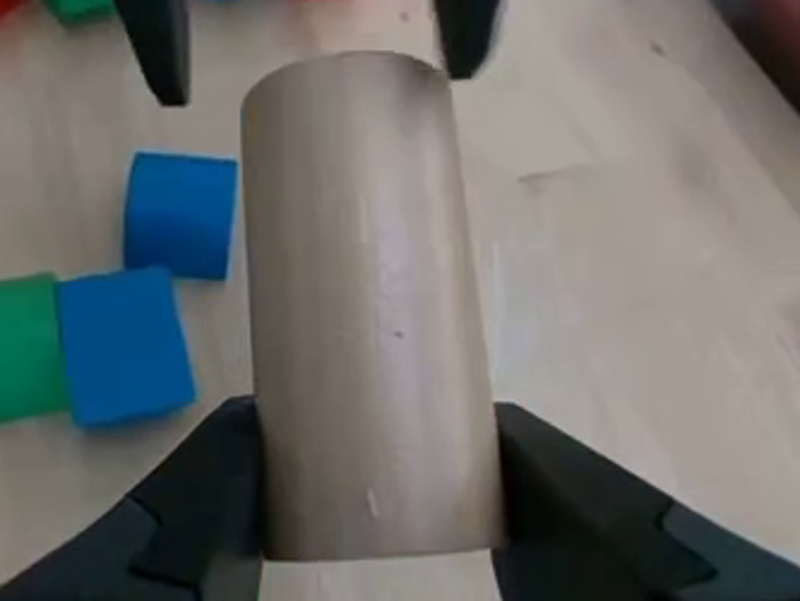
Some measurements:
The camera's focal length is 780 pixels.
**Imagine arms parked at each side of the frame. Which arm, left or right, would need to stretch more to reach the blue block located at [118, 318]?
A. left B. right**
B

**If you extend the line from the blue block located at [118, 318] through the tan cylinder located at [375, 407] beyond the tan cylinder located at [375, 407], does it keep heading right or left horizontally?
A. left B. right**
B

